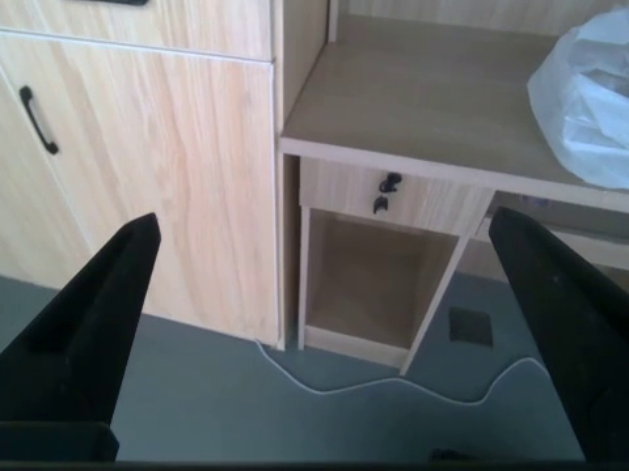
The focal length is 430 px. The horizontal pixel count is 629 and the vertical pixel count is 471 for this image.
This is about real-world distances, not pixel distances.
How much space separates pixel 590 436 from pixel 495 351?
118.9cm

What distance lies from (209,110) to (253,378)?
713 millimetres

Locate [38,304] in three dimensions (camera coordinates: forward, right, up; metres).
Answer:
(1.127, -0.763, -0.191)

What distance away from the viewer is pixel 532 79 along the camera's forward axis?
0.657 metres

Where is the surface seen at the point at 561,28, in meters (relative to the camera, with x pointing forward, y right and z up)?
(0.867, 0.471, 0.398)

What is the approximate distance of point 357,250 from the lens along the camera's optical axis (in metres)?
1.209

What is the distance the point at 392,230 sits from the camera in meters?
1.247

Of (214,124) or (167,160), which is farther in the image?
(167,160)

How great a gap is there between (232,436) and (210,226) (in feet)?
1.704

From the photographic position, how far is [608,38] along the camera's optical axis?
717 millimetres

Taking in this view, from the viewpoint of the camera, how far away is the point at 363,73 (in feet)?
2.494

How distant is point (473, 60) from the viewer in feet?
2.638

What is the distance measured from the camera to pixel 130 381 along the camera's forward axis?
3.400ft

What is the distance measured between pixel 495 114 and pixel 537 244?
0.655 m

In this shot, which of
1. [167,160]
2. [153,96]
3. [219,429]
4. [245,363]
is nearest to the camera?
[153,96]

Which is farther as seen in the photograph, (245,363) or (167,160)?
(245,363)

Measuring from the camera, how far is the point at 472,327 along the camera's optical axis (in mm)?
1208

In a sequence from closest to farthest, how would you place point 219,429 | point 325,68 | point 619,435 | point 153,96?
1. point 619,435
2. point 153,96
3. point 325,68
4. point 219,429

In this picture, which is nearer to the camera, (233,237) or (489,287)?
(233,237)

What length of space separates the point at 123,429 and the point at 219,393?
0.233 metres

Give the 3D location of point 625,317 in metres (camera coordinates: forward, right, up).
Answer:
(0.089, 0.061, -0.016)

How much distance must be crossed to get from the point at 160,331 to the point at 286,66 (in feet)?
2.716

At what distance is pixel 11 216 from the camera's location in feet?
2.937
